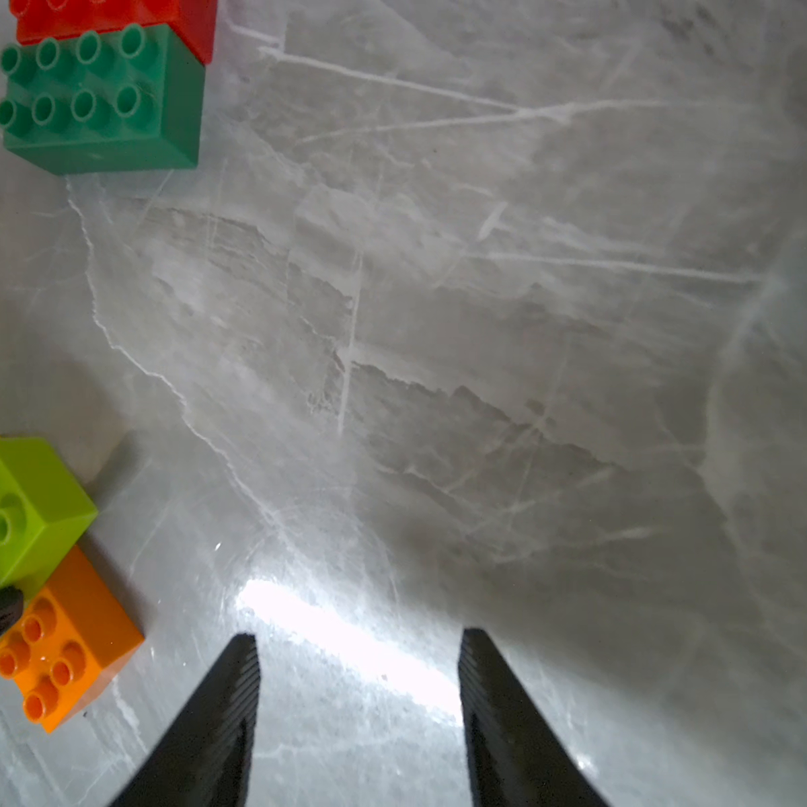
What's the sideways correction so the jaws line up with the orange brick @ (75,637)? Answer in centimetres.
Best guess: 8.7 centimetres left.
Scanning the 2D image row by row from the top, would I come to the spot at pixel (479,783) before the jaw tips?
No.
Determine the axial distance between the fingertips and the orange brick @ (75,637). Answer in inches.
Approx. 1.3 inches.
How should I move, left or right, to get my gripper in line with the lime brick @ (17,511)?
That's left.
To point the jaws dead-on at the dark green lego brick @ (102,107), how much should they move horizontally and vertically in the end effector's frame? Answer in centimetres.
You'd move 7.7 centimetres left and 10.1 centimetres up.
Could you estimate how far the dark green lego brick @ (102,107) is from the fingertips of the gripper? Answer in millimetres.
Estimated at 161 millimetres.
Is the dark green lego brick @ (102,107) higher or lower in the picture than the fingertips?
In the picture, the dark green lego brick @ (102,107) appears higher than the fingertips.
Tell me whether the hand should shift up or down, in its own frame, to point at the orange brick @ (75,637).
You'd move down.
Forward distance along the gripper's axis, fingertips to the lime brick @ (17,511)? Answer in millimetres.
About 35 millimetres along the axis.
